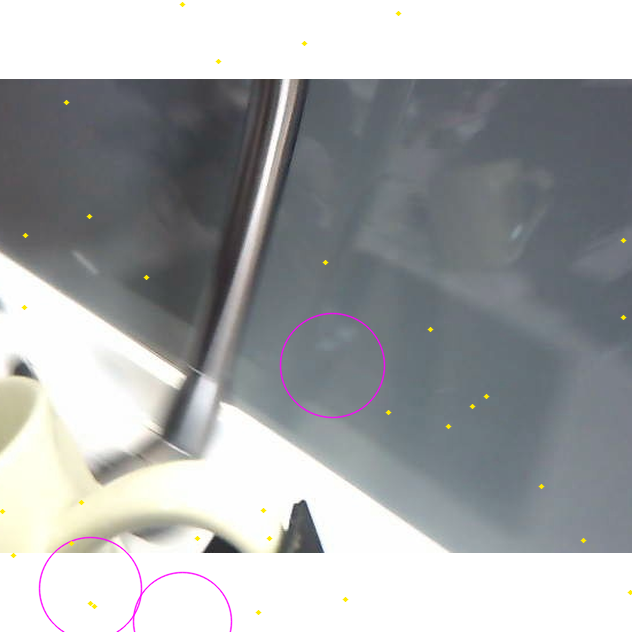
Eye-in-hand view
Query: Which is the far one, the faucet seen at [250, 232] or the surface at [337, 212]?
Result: The surface at [337, 212].
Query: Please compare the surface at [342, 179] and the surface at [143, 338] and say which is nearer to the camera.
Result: The surface at [342, 179].
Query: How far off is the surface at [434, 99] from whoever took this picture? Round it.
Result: ~11 inches.
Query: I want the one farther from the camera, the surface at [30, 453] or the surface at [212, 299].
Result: The surface at [212, 299].
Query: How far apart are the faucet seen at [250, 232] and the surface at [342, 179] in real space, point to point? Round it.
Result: ~3 inches.
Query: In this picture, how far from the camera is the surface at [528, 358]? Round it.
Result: ~12 inches.
